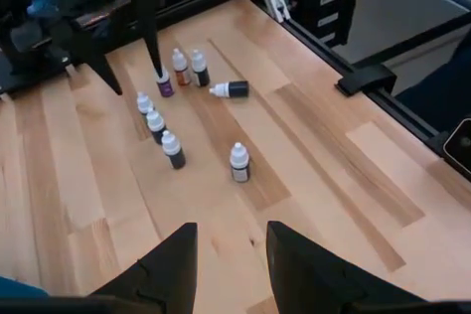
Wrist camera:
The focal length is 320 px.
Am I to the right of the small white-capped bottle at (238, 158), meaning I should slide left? Nope
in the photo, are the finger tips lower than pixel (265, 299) Nope.
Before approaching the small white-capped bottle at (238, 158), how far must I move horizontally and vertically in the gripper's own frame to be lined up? It's 0.021 meters to the right and 0.028 meters down in the gripper's frame.
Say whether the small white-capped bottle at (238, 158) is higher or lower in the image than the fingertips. In the image, the small white-capped bottle at (238, 158) appears higher than the fingertips.
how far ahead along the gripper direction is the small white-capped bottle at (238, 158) Around 0.196 meters to go.
